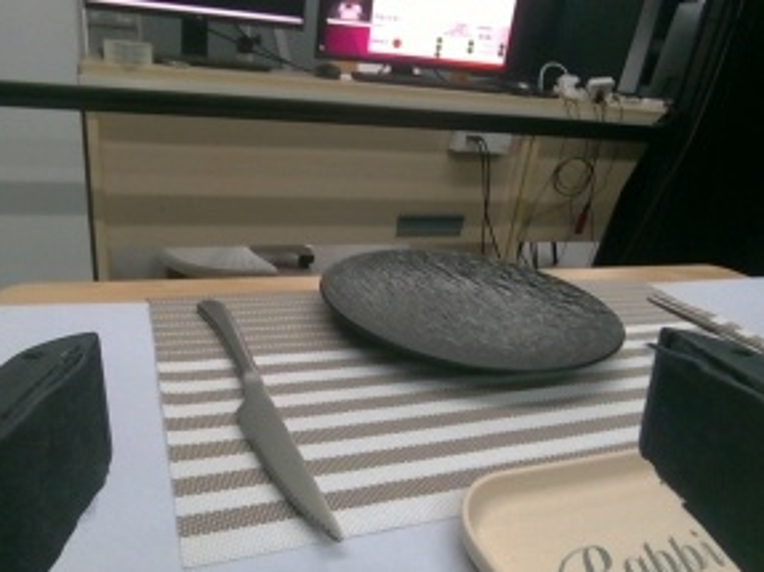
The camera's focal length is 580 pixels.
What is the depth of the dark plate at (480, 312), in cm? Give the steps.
Real span ≈ 19.9 cm
Edge pixels: (324, 281), (621, 341)
Apparent span = √((621 - 324)² + (341 - 281)²) = 303 px
Distance = focal length × real span / apparent span = 580 × 19.9 / 303 = 38.1 cm
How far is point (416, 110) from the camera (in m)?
1.186
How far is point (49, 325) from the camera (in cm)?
36.7
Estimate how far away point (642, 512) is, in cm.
24.8
